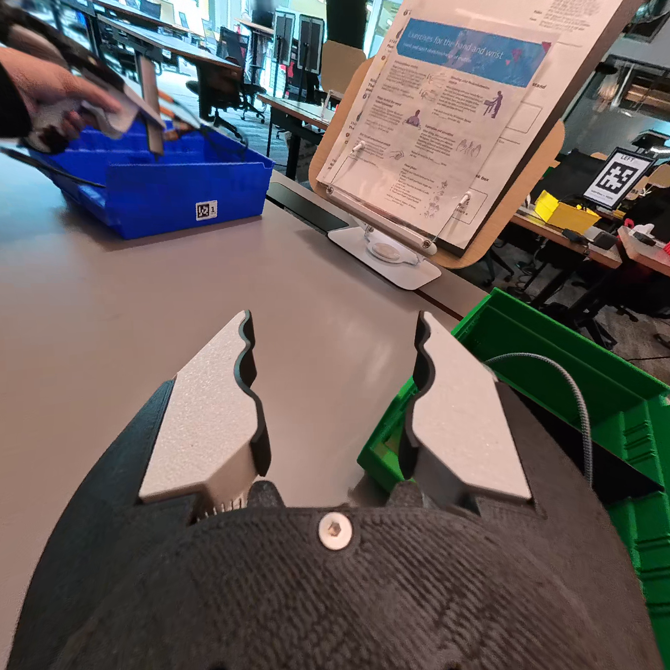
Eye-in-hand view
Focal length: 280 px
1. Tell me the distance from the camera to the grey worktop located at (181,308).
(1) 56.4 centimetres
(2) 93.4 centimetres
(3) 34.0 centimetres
(3)
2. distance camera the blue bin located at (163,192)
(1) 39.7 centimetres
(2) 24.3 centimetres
(1)
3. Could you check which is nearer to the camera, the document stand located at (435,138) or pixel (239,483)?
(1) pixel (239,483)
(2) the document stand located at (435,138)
(1)
